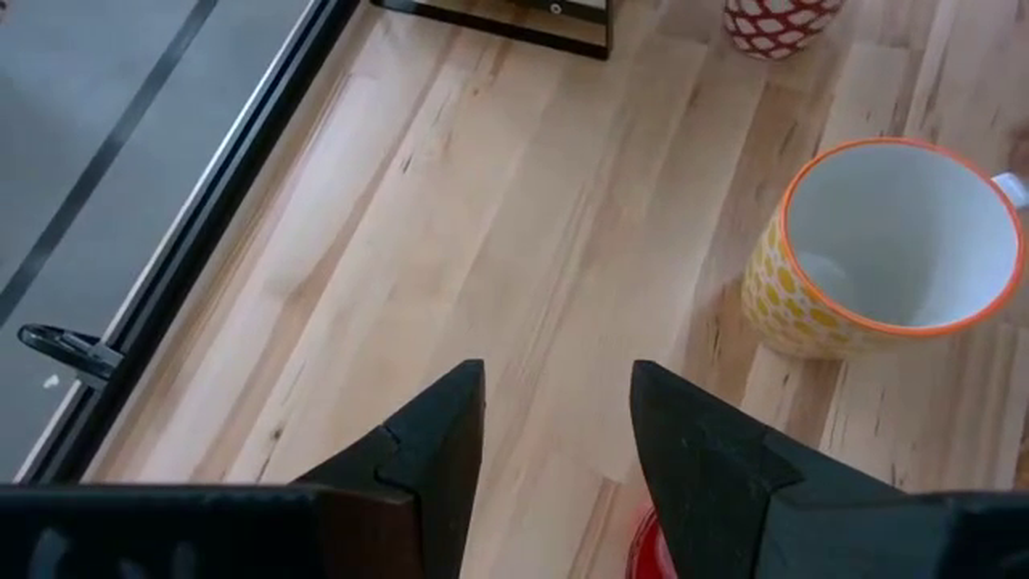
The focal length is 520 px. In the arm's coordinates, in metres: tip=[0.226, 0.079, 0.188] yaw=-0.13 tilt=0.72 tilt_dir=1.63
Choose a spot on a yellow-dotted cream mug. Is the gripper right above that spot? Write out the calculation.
Yellow-dotted cream mug: pixel (885, 266)
Where the gripper would land: (595, 449)
Offset right in the picture ≈ 0.153 m
Offset up in the picture ≈ 0.085 m
Picture right, in the arm's axes = (cos(yaw), sin(yaw)) = (cos(-0.13), sin(-0.13)) = (0.992, -0.130)
Picture up, in the arm's axes = (-sin(yaw), cos(yaw)) = (0.130, 0.992)
Move = offset right × picture right + offset up × picture up = 0.153 × (0.992, -0.130) + 0.085 × (0.130, 0.992) = (0.163, 0.064) m
New position = tip + move = (0.226, 0.079) + (0.163, 0.064) = (0.389, 0.143) m
Distance to move = √(0.163² + 0.064²) = 0.175 m
Lined up (within 0.02 m)? 0.175 ≥ 0.02, so no
